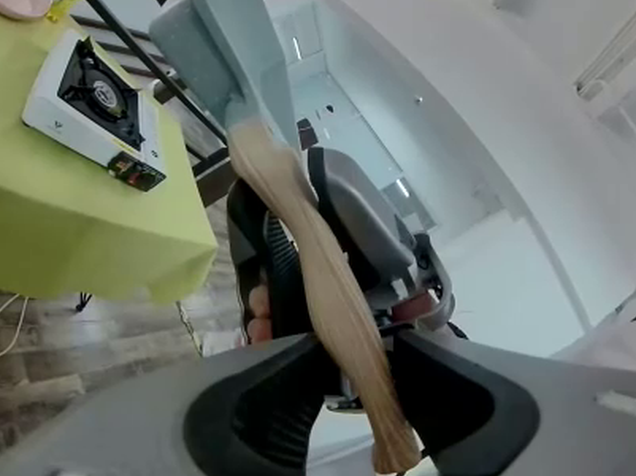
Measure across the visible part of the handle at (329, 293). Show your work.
True size ≈ 2.3 cm
Endpoints: (307, 304), (355, 281)
Apparent size = sqrt((355 - 307)^2 + (304 - 281)^2) = 53 px
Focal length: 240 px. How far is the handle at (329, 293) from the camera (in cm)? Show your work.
Depth = focal length * true size / apparent size = 240 * 2.3 / 53 = 10.4 cm
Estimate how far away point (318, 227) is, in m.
0.088
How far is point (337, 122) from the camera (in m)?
3.872
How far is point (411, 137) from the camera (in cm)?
340.1
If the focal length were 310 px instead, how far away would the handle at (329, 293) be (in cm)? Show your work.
Depth = focal length * true size / apparent size = 310 * 2.3 / 53 = 13.5 cm
